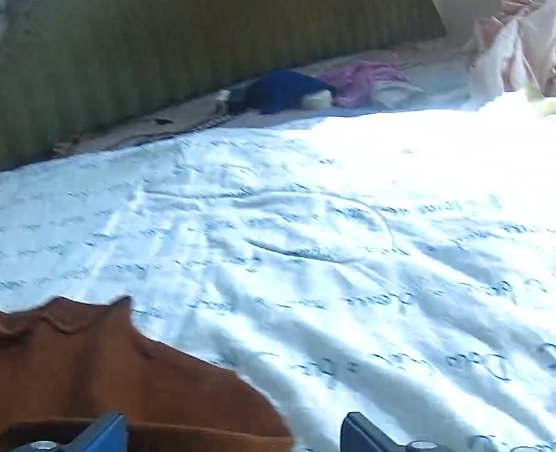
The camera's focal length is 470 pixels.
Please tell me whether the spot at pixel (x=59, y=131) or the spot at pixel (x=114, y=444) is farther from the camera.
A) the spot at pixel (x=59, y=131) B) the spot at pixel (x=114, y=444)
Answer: A
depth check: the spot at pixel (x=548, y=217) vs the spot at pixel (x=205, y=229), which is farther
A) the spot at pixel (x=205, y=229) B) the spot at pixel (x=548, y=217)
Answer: A
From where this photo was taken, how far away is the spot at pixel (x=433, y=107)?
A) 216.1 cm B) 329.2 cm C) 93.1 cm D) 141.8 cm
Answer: C
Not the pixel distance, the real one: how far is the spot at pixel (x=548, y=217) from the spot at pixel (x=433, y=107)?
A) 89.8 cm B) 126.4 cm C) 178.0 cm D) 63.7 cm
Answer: D
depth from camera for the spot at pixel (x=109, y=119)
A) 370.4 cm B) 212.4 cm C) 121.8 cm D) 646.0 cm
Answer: C
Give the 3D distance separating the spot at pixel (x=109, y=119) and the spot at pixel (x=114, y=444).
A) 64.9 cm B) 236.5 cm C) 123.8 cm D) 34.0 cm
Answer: C
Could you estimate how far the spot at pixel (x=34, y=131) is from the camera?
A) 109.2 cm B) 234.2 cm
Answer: A
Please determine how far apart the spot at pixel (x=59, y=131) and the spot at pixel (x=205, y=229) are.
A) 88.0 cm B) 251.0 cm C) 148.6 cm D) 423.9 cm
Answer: A
